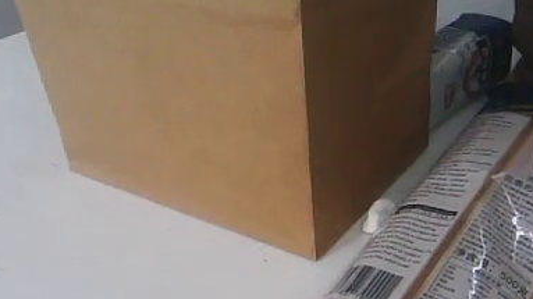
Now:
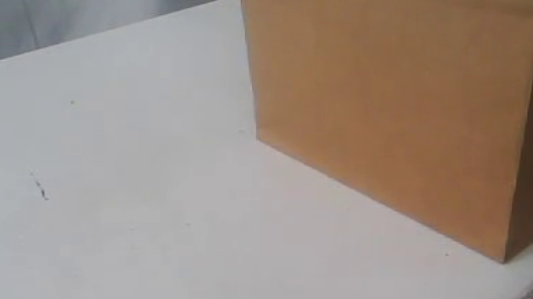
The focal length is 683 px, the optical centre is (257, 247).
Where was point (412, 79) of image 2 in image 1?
[202, 97]
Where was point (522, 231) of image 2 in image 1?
[328, 228]
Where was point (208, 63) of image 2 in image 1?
[14, 98]
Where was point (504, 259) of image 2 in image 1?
[316, 257]
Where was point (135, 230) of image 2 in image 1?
out of view
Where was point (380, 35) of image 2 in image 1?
[164, 57]
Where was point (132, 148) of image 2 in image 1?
out of view
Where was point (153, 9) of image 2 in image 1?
out of view
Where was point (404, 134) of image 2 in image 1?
[206, 150]
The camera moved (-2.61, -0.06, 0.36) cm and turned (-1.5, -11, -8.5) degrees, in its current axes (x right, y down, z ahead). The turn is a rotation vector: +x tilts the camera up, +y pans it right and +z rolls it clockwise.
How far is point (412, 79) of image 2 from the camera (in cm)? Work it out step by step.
In image 1: (202, 97)
Lens distortion: small
With the camera's turn undone = (202, 97) rotated by (1.5, 11, 8.5) degrees = (358, 80)
Parallax in x = 358 - 412 = -54 px
Pixels from centre = 358 - 257 = 101 px
Depth = (focal length * move right - pixels from centre * move ahead) / parallax = (683 * (-2.61) - 101 * 0.36) / (-54) = (-1782.63 - 36.36) / (-54) = -1818.99 / (-54) = 33.7 cm
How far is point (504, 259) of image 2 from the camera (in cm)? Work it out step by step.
In image 1: (316, 257)
Lens distortion: small
With the camera's turn undone = (316, 257) rotated by (1.5, 11, 8.5) degrees = (451, 258)
Parallax in x = 451 - 504 = -53 px
Pixels from centre = 451 - 257 = 194 px
Depth = (focal length * move right - pixels from centre * move ahead) / parallax = (683 * (-2.61) - 194 * 0.36) / (-53) = (-1782.63 - 69.84) / (-53) = -1852.47 / (-53) = 35.0 cm
